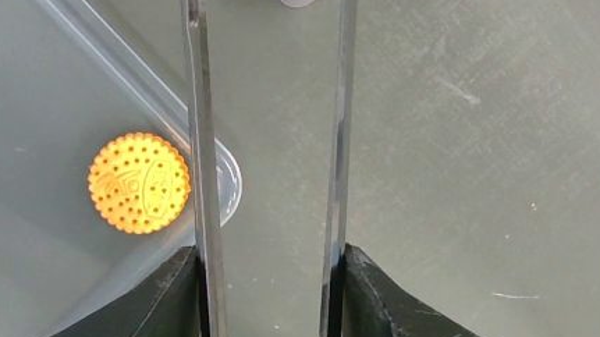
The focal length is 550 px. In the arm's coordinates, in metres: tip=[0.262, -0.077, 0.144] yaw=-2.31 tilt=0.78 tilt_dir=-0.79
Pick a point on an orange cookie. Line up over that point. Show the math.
Orange cookie: at (139, 181)
Spot straight below the gripper: (260, 203)
Gap right in the picture ≈ -0.058 m
Gap up in the picture ≈ 0.013 m
Picture right, in the arm's axes = (cos(yaw), sin(yaw)) = (cos(-2.31), sin(-2.31)) = (-0.674, -0.739)
Picture up, in the arm's axes = (-sin(yaw), cos(yaw)) = (0.739, -0.674)
Move = gap right · picture right + gap up · picture up = -0.058 · (-0.674, -0.739) + 0.013 · (0.739, -0.674) = (0.049, 0.034) m
Target = tip + move = (0.262, -0.077) + (0.049, 0.034) = (0.311, -0.043) m
Length of the move = √(0.049² + 0.034²) = 0.060 m
Lined up to begin with (within 0.02 m)? 0.060 ≥ 0.02, so no
